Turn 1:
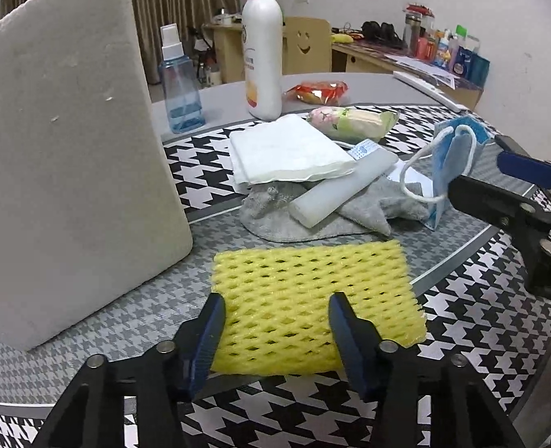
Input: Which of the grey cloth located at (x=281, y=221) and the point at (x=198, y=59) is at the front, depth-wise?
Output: the grey cloth located at (x=281, y=221)
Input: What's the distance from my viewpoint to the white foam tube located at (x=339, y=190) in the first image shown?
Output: 16.2 cm
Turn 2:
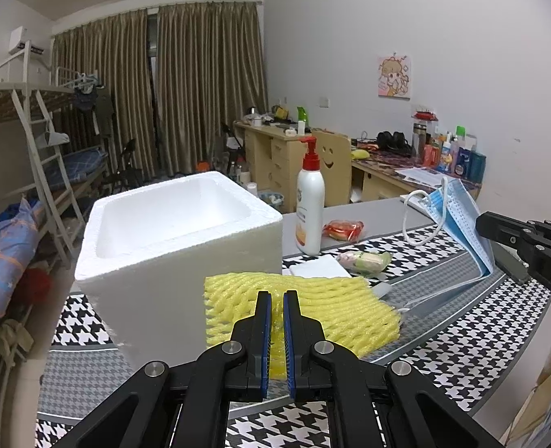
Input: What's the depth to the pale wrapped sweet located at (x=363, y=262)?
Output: 36.5 cm
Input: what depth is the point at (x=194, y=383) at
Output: 5.6 cm
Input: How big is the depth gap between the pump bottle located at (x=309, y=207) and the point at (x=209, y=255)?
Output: 21.5 cm
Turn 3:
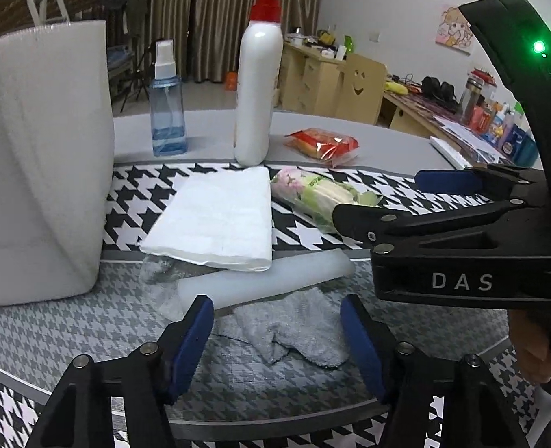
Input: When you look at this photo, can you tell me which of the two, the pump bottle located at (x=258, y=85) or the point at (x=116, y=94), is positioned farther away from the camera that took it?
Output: the point at (x=116, y=94)
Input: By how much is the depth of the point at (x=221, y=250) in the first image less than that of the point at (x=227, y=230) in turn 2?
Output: 3.0 cm
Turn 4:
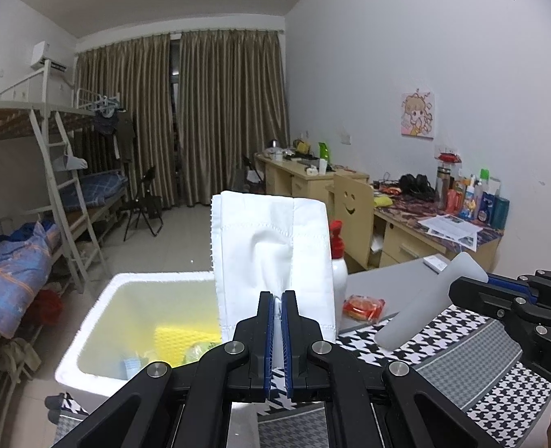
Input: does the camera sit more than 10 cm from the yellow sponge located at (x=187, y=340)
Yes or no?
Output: yes
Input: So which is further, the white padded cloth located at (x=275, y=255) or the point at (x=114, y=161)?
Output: the point at (x=114, y=161)
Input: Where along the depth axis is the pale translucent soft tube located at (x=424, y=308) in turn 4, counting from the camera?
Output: 13.4 cm
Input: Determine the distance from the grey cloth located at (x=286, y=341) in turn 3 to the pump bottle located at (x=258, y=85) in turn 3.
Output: 19.7 cm
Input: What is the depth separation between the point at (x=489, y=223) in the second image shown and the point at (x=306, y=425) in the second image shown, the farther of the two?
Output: 4.0 cm
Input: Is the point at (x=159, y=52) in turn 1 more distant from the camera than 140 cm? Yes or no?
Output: yes
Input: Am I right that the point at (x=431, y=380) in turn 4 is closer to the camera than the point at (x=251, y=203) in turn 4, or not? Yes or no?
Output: no
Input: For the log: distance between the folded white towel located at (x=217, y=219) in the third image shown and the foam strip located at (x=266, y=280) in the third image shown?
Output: 4.9 cm
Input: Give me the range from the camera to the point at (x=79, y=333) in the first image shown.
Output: 11.2 cm
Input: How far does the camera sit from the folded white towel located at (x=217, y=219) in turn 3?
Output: 15.4 cm
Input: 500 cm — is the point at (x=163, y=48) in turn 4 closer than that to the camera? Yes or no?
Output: yes
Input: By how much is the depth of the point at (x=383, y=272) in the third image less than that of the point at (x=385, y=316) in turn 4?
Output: 35.0 cm
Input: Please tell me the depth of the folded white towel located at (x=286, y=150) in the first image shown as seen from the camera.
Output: 17.7 cm
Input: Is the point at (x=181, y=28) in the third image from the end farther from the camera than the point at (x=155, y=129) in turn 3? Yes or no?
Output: yes
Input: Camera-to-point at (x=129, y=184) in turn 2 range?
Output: 281.8 cm
